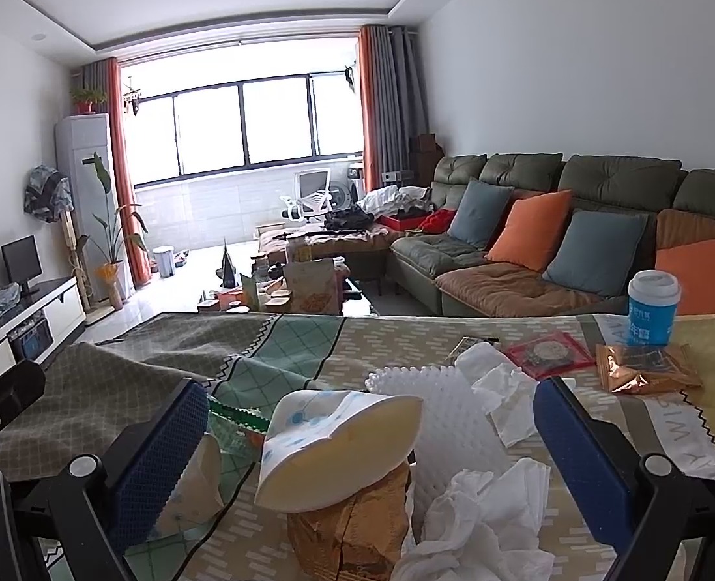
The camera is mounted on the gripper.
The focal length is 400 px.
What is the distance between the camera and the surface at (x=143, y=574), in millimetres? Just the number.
157
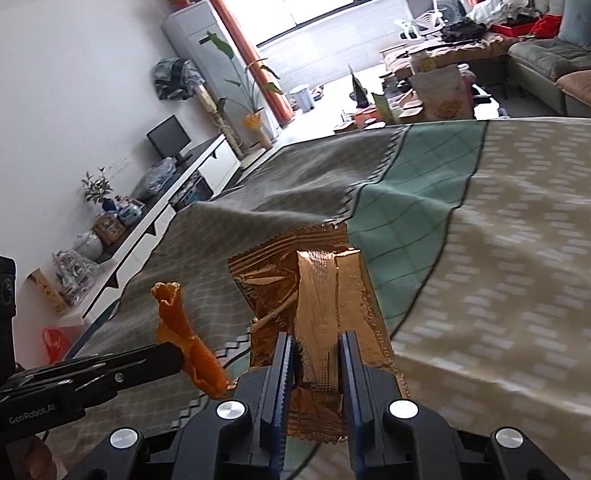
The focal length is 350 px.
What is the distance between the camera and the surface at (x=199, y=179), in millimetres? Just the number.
2333
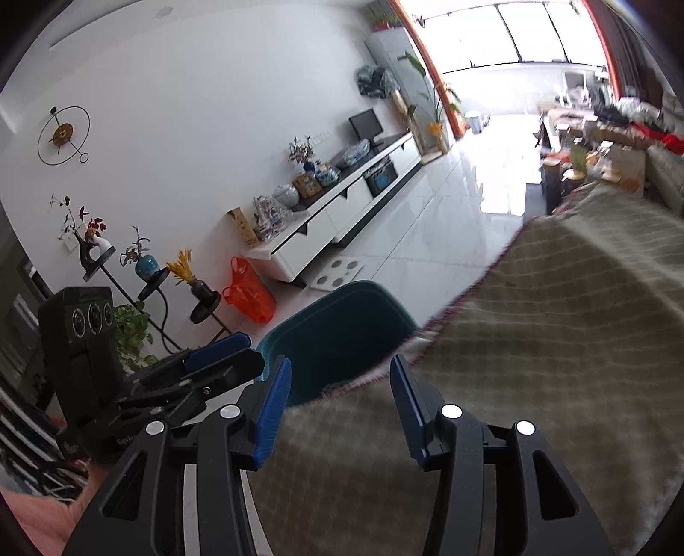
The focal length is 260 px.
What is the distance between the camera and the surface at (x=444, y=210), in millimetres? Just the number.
1600
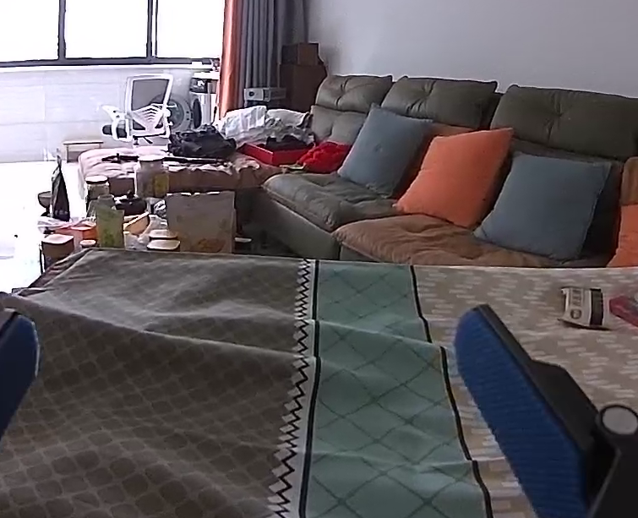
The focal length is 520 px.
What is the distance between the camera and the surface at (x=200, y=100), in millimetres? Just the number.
4110
